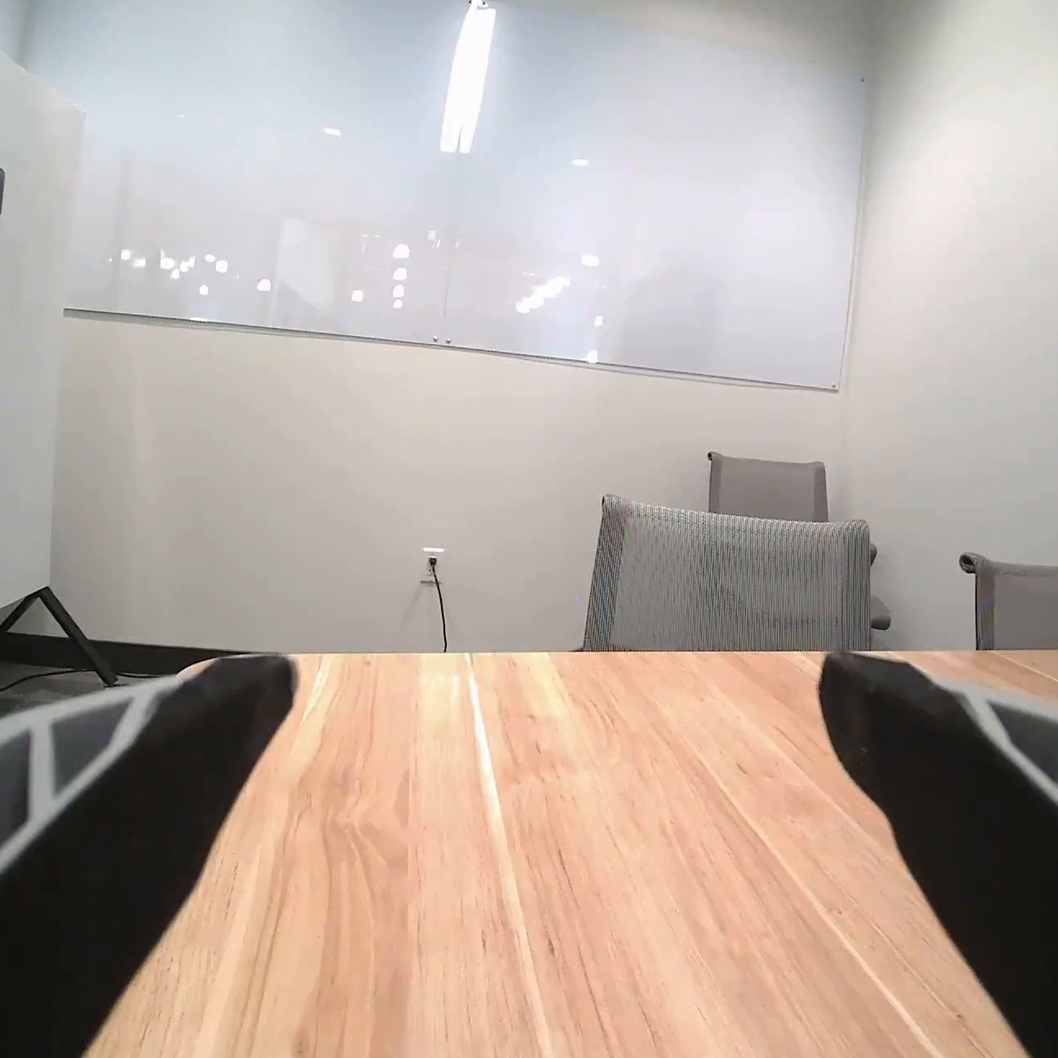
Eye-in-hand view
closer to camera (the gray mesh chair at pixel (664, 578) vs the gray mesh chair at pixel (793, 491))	the gray mesh chair at pixel (664, 578)
